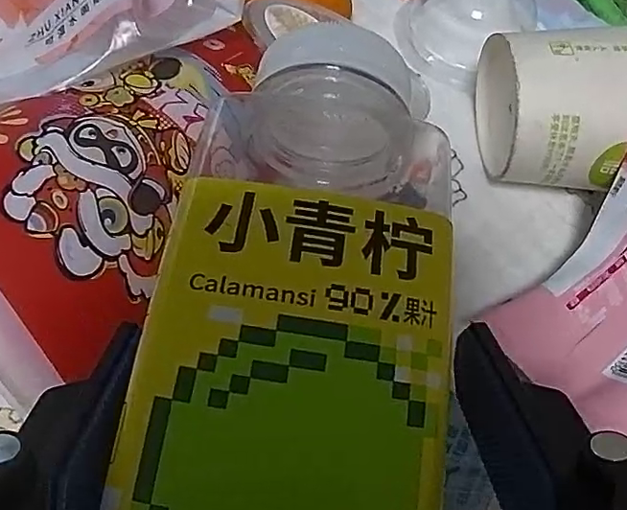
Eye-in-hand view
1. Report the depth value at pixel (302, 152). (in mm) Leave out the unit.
111
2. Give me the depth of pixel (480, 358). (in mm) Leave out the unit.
100
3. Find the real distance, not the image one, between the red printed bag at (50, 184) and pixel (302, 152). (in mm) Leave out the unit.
54
